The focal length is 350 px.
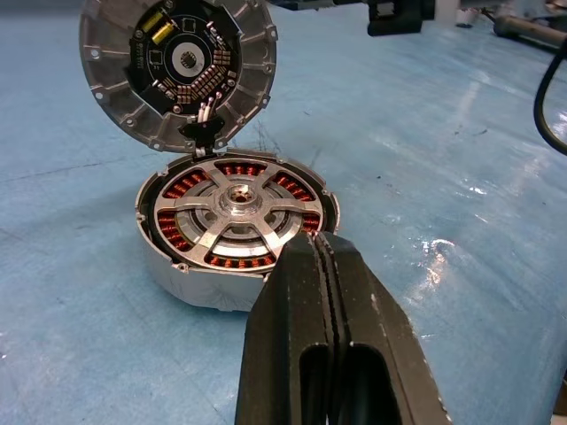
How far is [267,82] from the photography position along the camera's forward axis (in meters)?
0.189

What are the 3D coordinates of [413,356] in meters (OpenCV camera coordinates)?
(0.023, 0.025, 0.060)

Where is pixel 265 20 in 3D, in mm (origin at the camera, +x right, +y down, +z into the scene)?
(-8, -96, 171)

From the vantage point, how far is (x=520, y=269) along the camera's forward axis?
214 millimetres

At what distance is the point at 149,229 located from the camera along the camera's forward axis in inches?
5.81

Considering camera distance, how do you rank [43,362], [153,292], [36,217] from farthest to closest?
[36,217] > [153,292] > [43,362]

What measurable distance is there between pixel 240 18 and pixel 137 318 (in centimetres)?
14.6

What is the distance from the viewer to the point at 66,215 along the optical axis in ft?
0.602

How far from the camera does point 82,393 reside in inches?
4.86

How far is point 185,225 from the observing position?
15.7cm

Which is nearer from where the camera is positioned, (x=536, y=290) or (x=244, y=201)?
(x=244, y=201)

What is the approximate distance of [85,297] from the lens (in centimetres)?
15.1

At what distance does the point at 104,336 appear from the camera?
140 mm

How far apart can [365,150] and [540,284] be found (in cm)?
15.4

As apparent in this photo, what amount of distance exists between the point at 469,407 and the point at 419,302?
5.2 centimetres

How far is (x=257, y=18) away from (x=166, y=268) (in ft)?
0.414

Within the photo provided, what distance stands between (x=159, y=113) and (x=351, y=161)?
15.5cm

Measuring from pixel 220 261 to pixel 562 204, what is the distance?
29.6 centimetres

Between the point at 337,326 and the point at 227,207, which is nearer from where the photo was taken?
the point at 337,326

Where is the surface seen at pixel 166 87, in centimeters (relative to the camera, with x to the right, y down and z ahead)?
(-5.6, -6.1, 16.7)

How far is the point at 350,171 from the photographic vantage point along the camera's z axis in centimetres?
26.4

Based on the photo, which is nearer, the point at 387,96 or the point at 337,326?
the point at 337,326

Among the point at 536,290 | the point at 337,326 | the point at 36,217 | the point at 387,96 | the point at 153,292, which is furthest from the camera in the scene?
the point at 387,96
